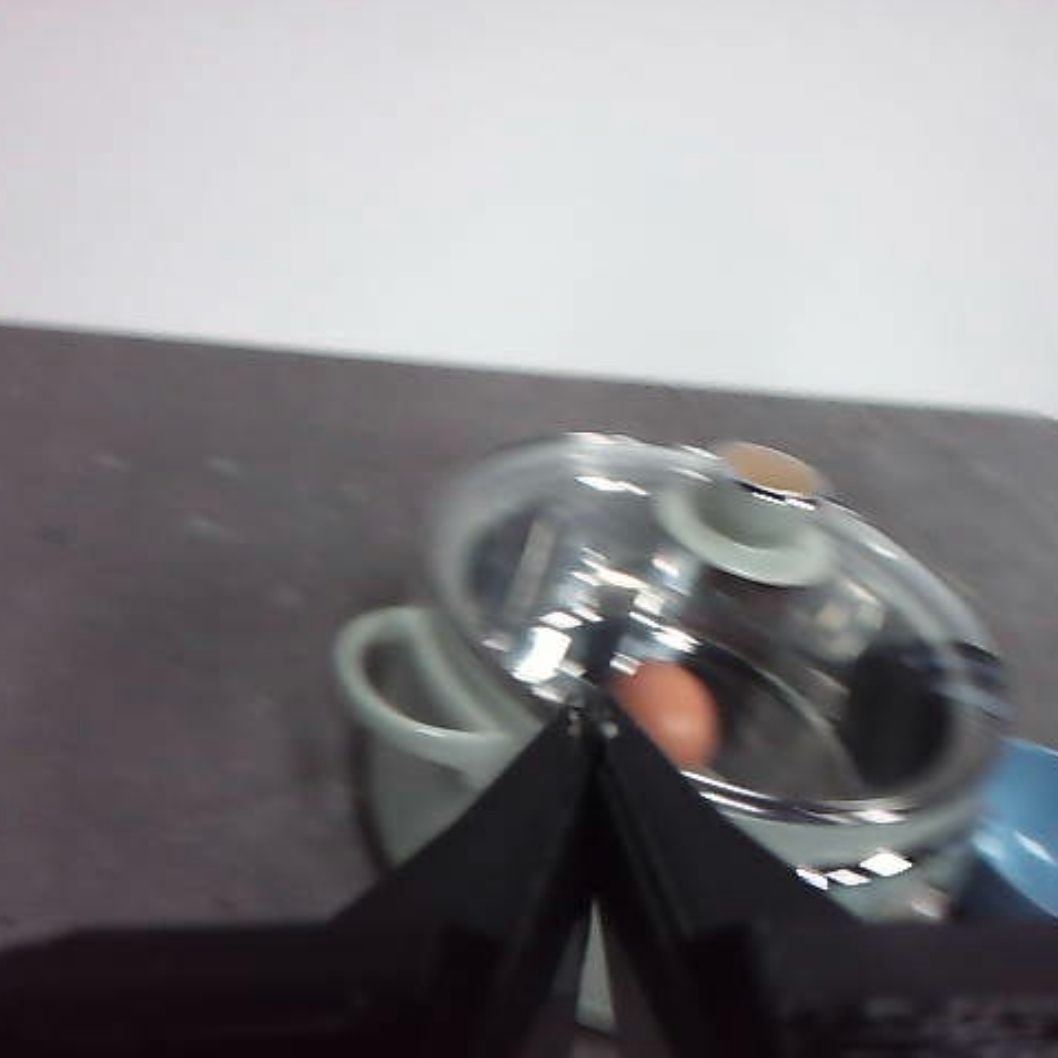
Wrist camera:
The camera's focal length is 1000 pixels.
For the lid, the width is 4.5 inches.
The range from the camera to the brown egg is 16.0 inches.
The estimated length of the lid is 9.1 inches.
